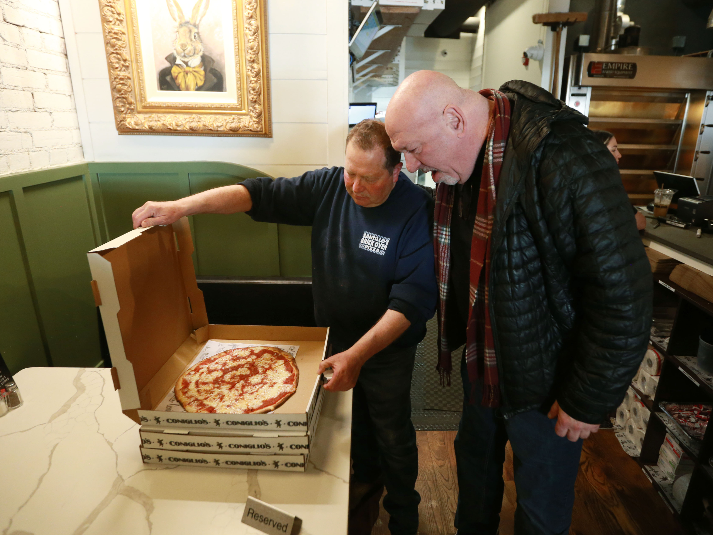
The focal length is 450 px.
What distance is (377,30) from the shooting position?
2.82 meters

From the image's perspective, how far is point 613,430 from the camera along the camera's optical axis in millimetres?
2439

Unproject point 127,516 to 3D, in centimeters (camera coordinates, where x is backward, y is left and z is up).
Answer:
(-84, 43, -47)

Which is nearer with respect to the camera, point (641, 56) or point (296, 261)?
point (296, 261)

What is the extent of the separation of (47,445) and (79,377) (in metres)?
0.31

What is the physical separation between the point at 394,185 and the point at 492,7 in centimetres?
562

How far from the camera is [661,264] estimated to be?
2.12 metres

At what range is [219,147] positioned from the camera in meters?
2.27

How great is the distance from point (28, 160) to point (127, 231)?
0.57m

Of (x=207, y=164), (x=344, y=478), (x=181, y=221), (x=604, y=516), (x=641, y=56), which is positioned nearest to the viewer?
(x=344, y=478)

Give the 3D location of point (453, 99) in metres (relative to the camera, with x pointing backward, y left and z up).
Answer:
(-1.10, -0.24, 0.42)

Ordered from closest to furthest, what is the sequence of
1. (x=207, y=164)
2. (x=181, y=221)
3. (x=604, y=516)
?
(x=181, y=221) < (x=604, y=516) < (x=207, y=164)

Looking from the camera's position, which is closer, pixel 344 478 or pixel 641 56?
pixel 344 478

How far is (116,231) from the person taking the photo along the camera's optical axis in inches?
94.3

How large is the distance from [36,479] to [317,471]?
22.8 inches

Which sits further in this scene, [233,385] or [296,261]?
[296,261]

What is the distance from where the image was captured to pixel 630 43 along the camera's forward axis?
4.46m

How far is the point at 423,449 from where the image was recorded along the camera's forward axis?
2.24 metres

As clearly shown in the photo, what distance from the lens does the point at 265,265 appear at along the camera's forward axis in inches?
97.6

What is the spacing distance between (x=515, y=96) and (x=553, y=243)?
1.29ft

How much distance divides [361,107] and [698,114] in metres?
3.37

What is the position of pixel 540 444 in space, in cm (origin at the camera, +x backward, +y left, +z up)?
(-122, -50, -49)

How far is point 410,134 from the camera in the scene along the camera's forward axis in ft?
3.70
